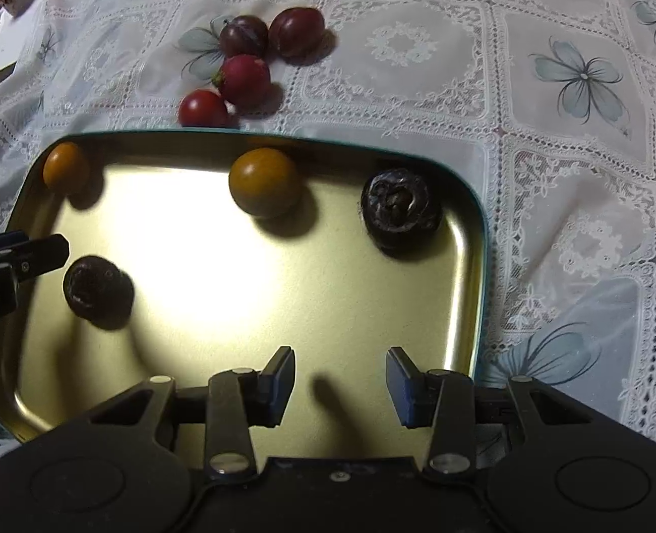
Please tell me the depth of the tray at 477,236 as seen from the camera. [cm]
18.0 cm

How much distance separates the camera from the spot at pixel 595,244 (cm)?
18.6 cm

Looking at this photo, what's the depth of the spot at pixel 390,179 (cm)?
19.2 cm

